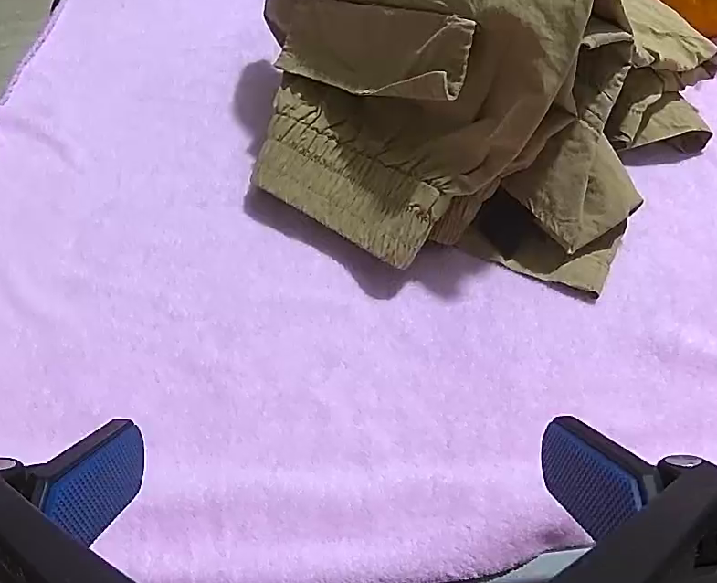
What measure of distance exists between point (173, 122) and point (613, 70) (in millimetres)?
285

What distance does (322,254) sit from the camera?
0.365 meters

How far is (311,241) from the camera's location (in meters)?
0.370

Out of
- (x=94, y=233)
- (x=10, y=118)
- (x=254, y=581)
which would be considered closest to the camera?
(x=254, y=581)

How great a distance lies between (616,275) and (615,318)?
0.029 metres

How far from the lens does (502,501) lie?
268mm

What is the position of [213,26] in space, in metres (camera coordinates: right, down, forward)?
(-0.120, -0.218, 0.524)

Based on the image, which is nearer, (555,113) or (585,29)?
(585,29)

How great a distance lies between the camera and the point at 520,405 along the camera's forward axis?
30.5 cm

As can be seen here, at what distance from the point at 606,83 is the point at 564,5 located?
7.1cm

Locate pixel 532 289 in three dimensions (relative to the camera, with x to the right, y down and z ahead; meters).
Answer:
(0.090, -0.001, 0.347)

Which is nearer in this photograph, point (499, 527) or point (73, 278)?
point (499, 527)

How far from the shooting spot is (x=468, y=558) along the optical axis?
0.837 feet

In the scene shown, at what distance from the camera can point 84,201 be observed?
39.5cm

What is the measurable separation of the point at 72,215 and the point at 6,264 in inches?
2.04

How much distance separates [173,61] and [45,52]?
5.13 inches

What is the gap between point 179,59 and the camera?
49.4 centimetres

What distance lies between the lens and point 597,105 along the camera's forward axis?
0.322 meters

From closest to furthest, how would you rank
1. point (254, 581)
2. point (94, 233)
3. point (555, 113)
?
1. point (254, 581)
2. point (555, 113)
3. point (94, 233)

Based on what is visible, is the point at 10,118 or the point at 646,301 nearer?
the point at 646,301

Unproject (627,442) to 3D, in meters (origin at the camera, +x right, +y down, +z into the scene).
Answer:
(0.123, 0.070, 0.289)

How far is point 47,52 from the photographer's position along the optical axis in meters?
0.513

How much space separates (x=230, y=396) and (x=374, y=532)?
94 millimetres
